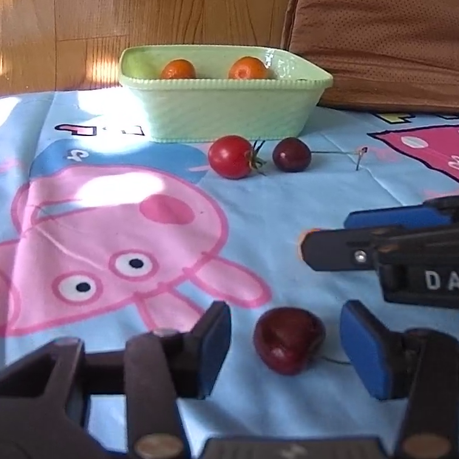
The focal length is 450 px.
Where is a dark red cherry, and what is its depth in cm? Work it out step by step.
Location: (288, 339)
Edge pixels: (273, 371), (299, 308)
Size in the image = sqrt((299 - 273)**2 + (371 - 308)**2) = 68 px
Physical size ~ 2.7 cm
Distance = focal length * physical size / size in the image = 450 * 2.7 / 68 = 17.9 cm
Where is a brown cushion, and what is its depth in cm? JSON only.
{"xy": [397, 33], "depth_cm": 59.7}
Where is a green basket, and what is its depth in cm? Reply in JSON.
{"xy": [221, 121], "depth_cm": 34.2}
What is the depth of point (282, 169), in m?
0.318
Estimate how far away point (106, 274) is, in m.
0.205
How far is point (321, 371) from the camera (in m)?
0.175
